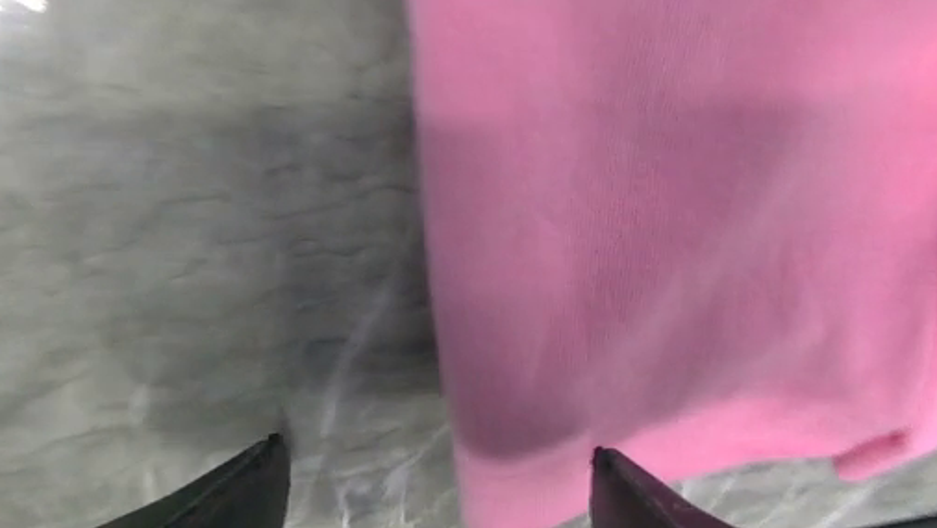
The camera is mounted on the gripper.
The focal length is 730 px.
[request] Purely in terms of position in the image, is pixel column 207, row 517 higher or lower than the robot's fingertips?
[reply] Lower.
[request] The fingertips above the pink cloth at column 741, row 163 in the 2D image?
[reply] No.
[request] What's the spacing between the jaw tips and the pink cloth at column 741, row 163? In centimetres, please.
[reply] 7.9 centimetres.
